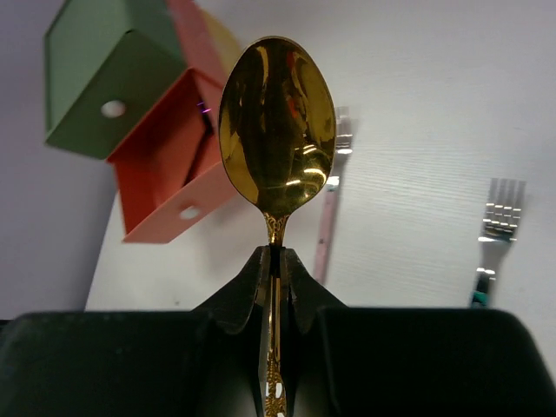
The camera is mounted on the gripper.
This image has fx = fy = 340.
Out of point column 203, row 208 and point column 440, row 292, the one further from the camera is point column 203, row 208.
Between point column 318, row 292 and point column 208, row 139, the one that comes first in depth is point column 318, row 292.
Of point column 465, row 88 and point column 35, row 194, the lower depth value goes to point column 465, row 88.
